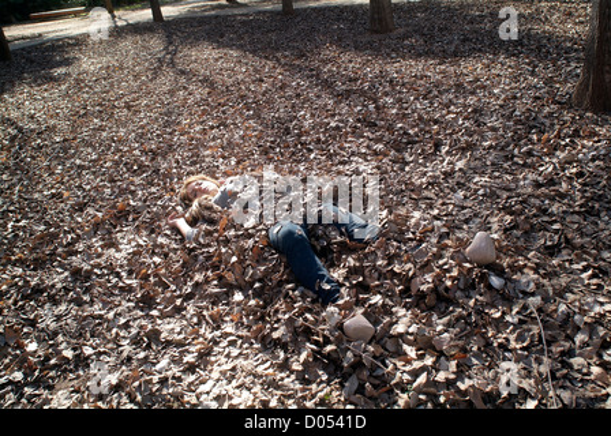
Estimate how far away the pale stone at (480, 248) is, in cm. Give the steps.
Edges: (480, 231), (480, 265)
Physical span ≈ 26.8 cm
Apparent span = 265 − 231 = 34 px
Focal length ≈ 370 px
Distance = focal length × physical span ÷ apparent span = 370 × 26.8 ÷ 34 = 291.6 cm
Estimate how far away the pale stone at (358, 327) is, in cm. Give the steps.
Edges: (348, 319), (368, 340)
Physical span ≈ 21.2 cm
Apparent span = √((368 − 348)² + (340 − 319)²) = 29 px
Distance = focal length × physical span ÷ apparent span = 370 × 21.2 ÷ 29 = 270.5 cm
